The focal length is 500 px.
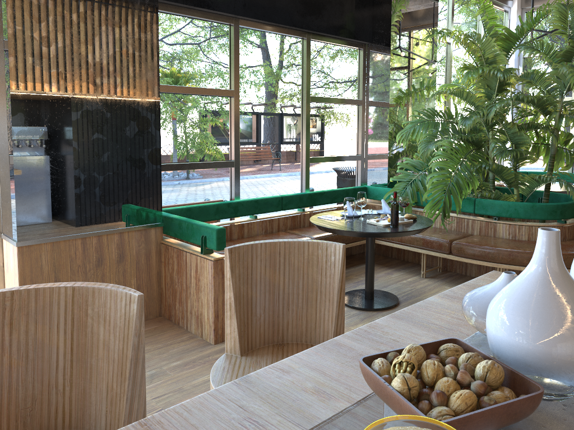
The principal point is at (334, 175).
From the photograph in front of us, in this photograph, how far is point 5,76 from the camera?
10.8 ft

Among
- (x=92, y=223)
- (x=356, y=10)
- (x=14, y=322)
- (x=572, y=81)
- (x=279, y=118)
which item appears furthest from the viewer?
(x=356, y=10)

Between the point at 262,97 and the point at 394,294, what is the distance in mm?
2414

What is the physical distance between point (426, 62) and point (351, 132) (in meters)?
1.42

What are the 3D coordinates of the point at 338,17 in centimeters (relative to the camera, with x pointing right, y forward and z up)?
(5, 576, 183)

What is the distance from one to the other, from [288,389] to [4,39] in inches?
132

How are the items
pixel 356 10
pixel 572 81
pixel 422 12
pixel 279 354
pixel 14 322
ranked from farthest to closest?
pixel 422 12 > pixel 356 10 > pixel 572 81 > pixel 279 354 > pixel 14 322

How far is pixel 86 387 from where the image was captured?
4.52ft

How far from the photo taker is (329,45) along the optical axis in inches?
232

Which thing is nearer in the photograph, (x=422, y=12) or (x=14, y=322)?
(x=14, y=322)

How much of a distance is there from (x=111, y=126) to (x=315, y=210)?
2.54 m

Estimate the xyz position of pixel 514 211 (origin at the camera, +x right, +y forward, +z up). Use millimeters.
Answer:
(1807, 4999, -369)

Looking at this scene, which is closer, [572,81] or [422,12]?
[572,81]

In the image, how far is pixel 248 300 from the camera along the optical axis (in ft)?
6.19

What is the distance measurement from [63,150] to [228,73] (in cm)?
187

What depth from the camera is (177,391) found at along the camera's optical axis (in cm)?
294

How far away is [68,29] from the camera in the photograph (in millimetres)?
3446

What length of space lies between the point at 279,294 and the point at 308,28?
4048 mm

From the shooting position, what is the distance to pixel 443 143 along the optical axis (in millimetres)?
5408

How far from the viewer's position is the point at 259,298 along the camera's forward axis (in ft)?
6.29

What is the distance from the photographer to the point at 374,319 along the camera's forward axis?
13.4ft

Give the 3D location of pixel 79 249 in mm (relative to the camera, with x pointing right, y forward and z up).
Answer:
(-1842, 3603, -538)

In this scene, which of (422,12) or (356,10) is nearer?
(356,10)
